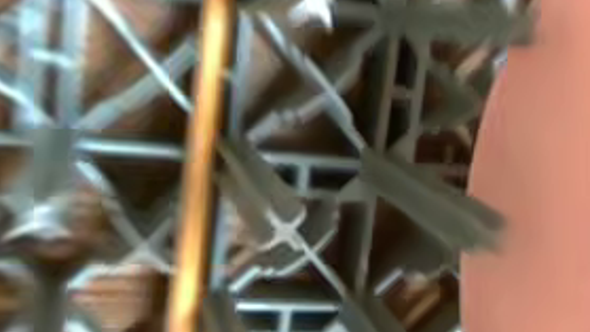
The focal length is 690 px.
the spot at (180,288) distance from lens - 23.3 cm
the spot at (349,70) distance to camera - 23.0 cm
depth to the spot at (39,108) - 21.0 cm
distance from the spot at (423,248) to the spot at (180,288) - 8.7 cm
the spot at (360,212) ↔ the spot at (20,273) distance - 11.5 cm
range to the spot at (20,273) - 22.2 cm
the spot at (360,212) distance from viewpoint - 24.7 cm
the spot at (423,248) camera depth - 25.2 cm
